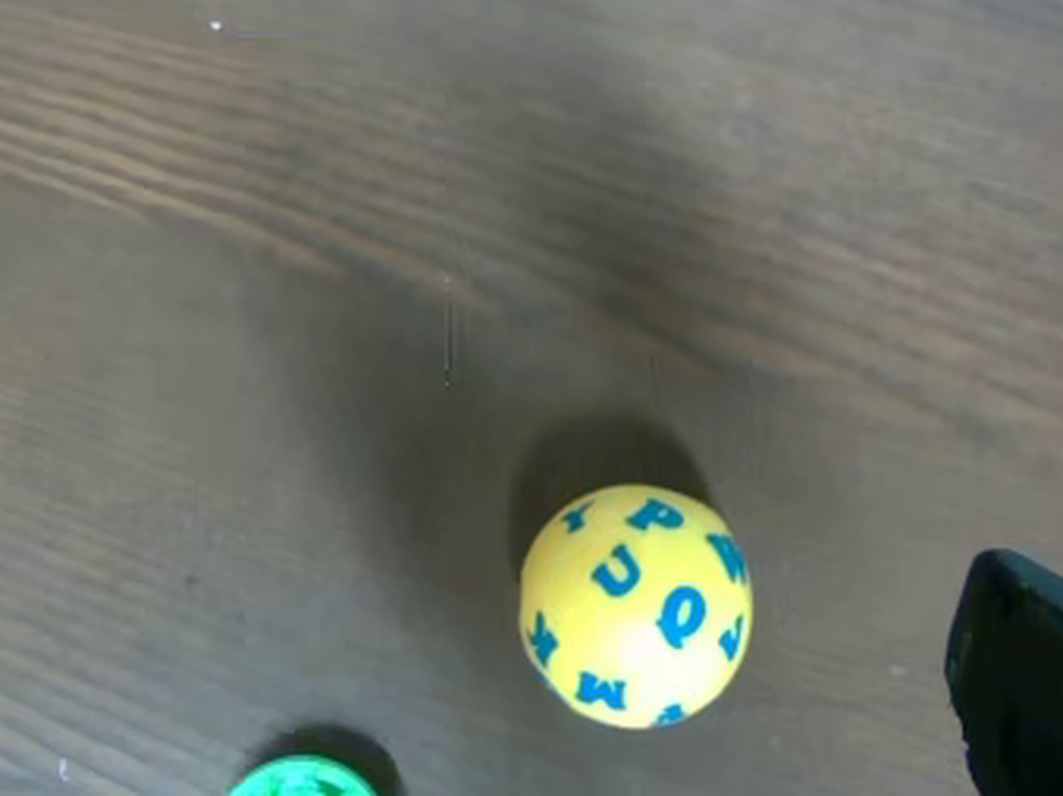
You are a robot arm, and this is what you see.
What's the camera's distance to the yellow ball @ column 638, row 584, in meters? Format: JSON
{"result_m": 0.263}

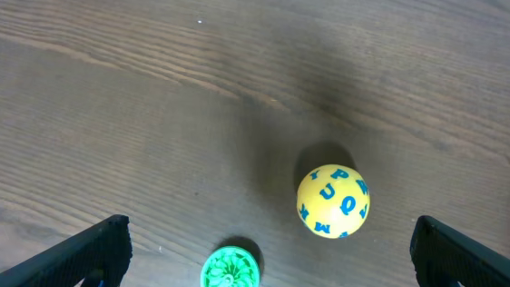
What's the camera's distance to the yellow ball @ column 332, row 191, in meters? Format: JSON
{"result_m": 0.244}

